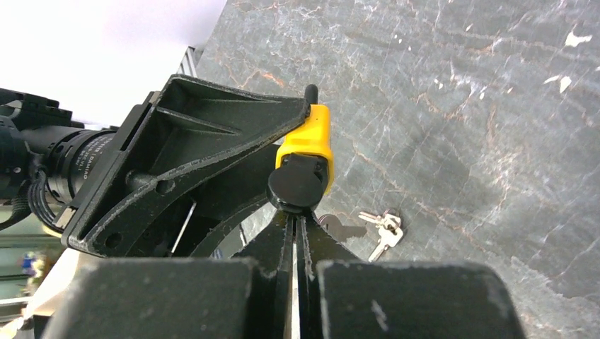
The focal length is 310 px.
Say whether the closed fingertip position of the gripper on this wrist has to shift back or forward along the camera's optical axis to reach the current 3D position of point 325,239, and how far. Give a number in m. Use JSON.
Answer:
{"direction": "back", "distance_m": 0.055}

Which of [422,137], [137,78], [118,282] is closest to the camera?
[118,282]

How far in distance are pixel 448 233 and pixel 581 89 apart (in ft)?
0.36

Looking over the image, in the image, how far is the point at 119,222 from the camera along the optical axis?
0.453 ft

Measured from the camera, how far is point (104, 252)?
0.449ft

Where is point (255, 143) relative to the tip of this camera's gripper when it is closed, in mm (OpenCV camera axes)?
(-20, -30, 2)

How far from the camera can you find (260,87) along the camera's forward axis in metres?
0.42

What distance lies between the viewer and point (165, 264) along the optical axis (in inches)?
1.34

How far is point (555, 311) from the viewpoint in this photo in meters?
0.16

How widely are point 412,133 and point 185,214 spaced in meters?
0.18

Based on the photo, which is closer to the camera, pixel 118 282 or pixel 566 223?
pixel 118 282

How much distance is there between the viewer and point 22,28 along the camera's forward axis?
54.1cm

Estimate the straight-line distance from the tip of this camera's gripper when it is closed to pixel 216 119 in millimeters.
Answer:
63

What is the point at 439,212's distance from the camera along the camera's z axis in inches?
8.53

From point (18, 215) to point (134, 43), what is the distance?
559 millimetres

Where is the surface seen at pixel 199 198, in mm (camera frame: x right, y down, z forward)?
(-66, 18, 204)

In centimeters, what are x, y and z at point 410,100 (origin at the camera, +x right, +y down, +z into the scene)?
(9.0, -5.6, 24.6)

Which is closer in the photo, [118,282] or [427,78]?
[118,282]

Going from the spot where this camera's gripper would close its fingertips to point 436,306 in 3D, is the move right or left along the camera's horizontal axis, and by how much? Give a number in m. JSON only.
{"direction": "right", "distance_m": 0.016}

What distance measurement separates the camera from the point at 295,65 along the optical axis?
369 mm

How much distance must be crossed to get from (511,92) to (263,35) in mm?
340

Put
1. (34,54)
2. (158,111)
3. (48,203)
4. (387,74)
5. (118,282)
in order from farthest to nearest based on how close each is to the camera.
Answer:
(34,54), (387,74), (48,203), (158,111), (118,282)

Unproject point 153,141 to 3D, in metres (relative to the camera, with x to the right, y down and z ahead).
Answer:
(-0.077, -0.015, 0.162)

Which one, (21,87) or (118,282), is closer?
(118,282)

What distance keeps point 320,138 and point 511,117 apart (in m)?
0.13

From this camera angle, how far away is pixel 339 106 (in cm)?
30.5

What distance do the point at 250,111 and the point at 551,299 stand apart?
7.56 inches
